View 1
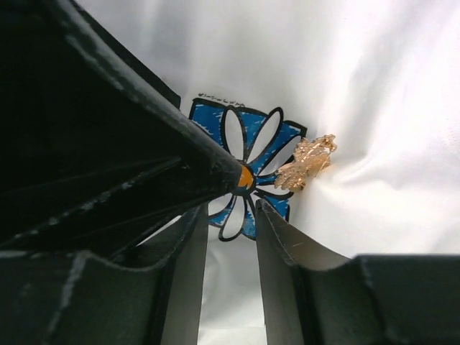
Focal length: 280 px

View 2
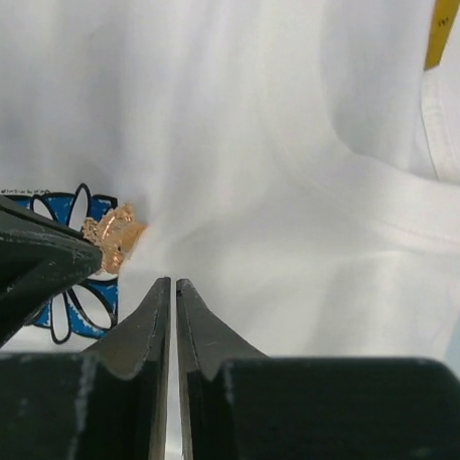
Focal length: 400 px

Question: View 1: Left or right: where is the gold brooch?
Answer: right

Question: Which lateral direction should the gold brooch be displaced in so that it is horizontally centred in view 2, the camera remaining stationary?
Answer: right

